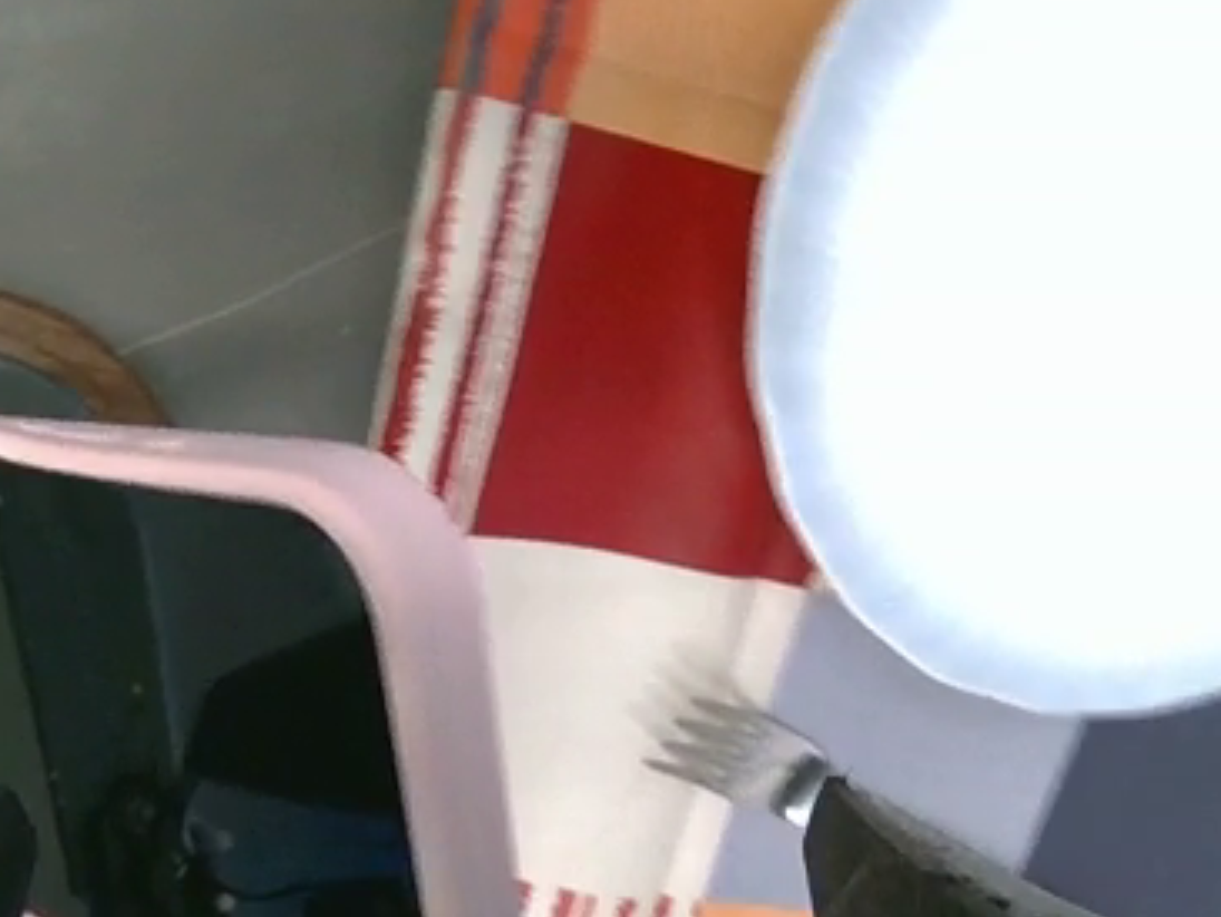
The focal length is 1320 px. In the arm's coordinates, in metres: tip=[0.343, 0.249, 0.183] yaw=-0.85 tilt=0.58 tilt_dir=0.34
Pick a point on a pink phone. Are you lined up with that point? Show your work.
Pink phone: at (209, 644)
Going straight down, the gripper lands at: (418, 818)
Error right in the image ~ -0.022 m
Error up in the image ~ 0.023 m
Image right, in the arm's axes = (cos(yaw), sin(yaw)) = (cos(-0.85), sin(-0.85)) = (0.660, -0.751)
Image up, in the arm's axes = (-sin(yaw), cos(yaw)) = (0.751, 0.660)
Move = error right * image right + error up * image up = -0.022 * (0.660, -0.751) + 0.023 * (0.751, 0.660) = (0.003, 0.032) m
Target = tip + move = (0.343, 0.249) + (0.003, 0.032) = (0.346, 0.281) m
Distance to move = sqrt(0.003**2 + 0.032**2) = 0.032 m
Lined up (within 0.02 m)? 0.032 >= 0.02, so no
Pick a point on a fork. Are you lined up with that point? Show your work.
Fork: at (724, 744)
Going straight down, the gripper lands at: (418, 818)
Error right in the image ~ 0.117 m
Error up in the image ~ -0.072 m (as if seen from straight overhead; perspective puts the point's pixel above the landing spot)
Image right, in the arm's axes = (cos(yaw), sin(yaw)) = (cos(-0.85), sin(-0.85)) = (0.660, -0.751)
Image up, in the arm's axes = (-sin(yaw), cos(yaw)) = (0.751, 0.660)
Move = error right * image right + error up * image up = 0.117 * (0.660, -0.751) + (-0.072) * (0.751, 0.660) = (0.023, -0.135) m
Target = tip + move = (0.343, 0.249) + (0.023, -0.135) = (0.366, 0.114) m
Distance to move = sqrt(0.023**2 + (-0.135)**2) = 0.137 m
Lined up (within 0.02 m)? 0.137 >= 0.02, so no
